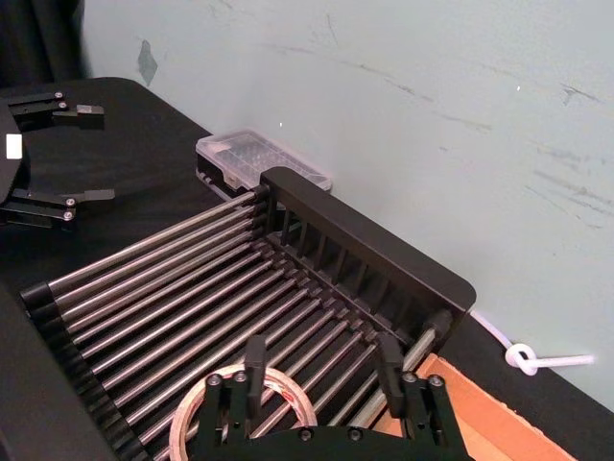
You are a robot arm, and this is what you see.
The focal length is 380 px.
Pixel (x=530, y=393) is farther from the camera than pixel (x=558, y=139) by 0.051 meters.
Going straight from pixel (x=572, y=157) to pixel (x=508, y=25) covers 0.105 meters.
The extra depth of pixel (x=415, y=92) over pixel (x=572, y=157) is 0.064 meters.
